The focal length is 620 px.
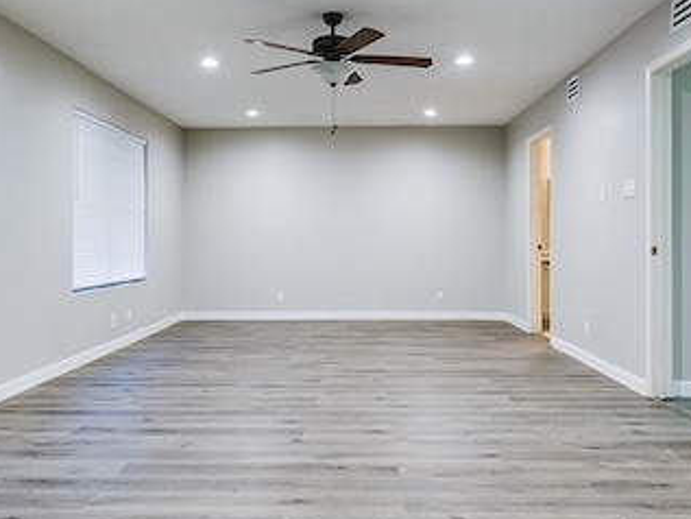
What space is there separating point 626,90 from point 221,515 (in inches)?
152

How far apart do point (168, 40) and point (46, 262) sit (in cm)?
190

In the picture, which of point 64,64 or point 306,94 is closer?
point 64,64

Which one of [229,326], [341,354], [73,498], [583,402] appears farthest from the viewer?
[229,326]

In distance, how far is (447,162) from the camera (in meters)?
8.10

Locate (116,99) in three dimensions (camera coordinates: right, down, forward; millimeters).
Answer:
(-2236, -1573, 5931)

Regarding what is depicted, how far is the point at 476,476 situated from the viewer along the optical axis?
9.16ft

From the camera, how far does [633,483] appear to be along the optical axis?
272cm

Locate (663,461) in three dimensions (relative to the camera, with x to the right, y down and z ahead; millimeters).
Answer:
(1492, 939, 2979)

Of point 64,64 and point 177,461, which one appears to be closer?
point 177,461

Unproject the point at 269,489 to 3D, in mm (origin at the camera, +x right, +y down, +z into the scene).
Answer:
(-321, 952, 2629)

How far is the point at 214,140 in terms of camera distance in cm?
811

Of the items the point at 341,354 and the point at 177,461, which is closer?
the point at 177,461

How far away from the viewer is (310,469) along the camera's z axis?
2.85 meters

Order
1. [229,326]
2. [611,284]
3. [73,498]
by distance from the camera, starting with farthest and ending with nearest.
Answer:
[229,326] > [611,284] > [73,498]

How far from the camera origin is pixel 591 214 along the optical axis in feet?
16.9

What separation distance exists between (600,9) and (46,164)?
406cm

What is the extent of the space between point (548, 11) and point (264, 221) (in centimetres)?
495

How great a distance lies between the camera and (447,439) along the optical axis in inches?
130

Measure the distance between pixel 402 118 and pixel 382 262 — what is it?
1.89m

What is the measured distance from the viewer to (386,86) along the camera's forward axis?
5798mm

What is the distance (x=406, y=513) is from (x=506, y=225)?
6100 millimetres

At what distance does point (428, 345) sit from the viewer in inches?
245
